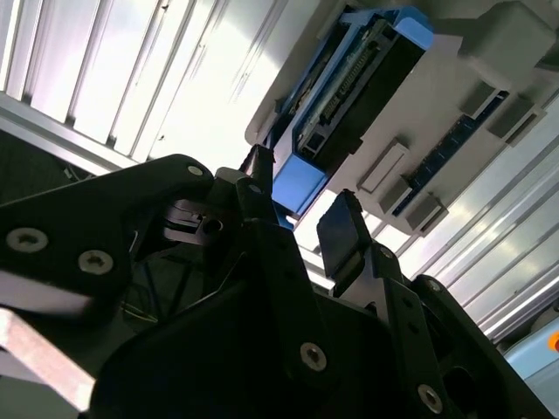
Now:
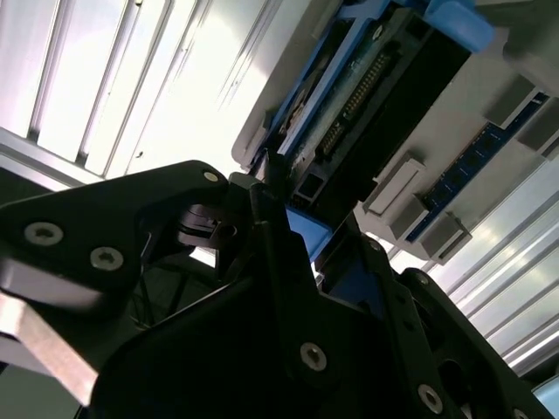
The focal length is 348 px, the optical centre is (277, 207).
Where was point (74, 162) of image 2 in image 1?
[105, 144]
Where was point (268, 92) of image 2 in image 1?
[275, 84]
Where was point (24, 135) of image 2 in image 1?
[62, 121]
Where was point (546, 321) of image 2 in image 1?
[515, 290]
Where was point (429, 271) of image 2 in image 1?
[413, 245]
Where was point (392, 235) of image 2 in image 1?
[381, 210]
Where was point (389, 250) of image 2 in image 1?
[377, 226]
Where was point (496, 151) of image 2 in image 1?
[467, 137]
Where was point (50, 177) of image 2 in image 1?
[83, 158]
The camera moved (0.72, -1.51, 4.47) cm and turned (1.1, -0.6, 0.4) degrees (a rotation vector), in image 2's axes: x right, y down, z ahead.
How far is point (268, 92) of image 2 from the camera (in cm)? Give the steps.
Same point in image 1: (275, 84)
Lens distortion: small
With the camera's turn undone = (275, 84) rotated by (-1.1, 0.6, -0.4) degrees = (278, 91)
Disparity in x = 278 - 268 = 10 px
Pixels from centre = 278 - 277 = 1 px
Depth = (focal length × move right - pixels from centre × move ahead) / disparity = (348 × 0.72 - 1 × 4.47) / 10 = (250.56 - 4.47) / 10 = 246.09 / 10 = 24.6 cm
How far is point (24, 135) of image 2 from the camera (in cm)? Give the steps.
Same point in image 1: (62, 121)
Lens distortion: small
With the camera's turn undone = (62, 121) rotated by (-1.1, 0.6, -0.4) degrees = (67, 130)
Disparity in x = 67 - 24 = 43 px
Pixels from centre = 67 - 277 = -210 px
Depth = (focal length × move right - pixels from centre × move ahead) / disparity = (348 × 0.72 - (-210) × 4.47) / 43 = (250.56 - (-938.7)) / 43 = 1189.26 / 43 = 27.7 cm
